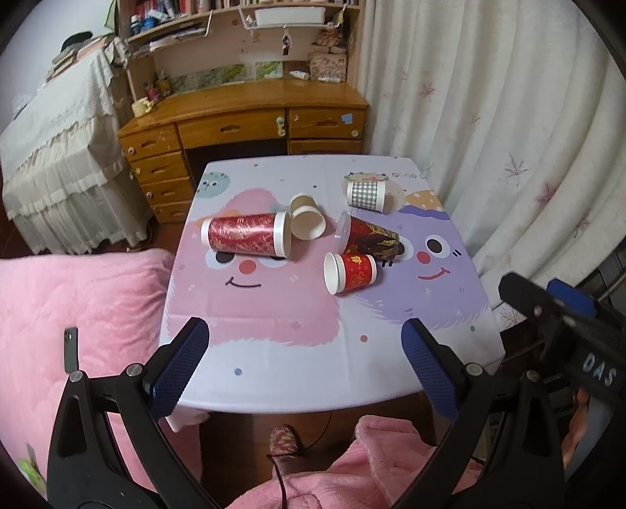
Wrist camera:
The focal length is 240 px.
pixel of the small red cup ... (350, 272)
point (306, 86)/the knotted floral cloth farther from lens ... No knotted floral cloth in view
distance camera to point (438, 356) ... 3.2 inches
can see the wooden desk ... 1
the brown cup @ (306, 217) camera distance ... 20.7 inches
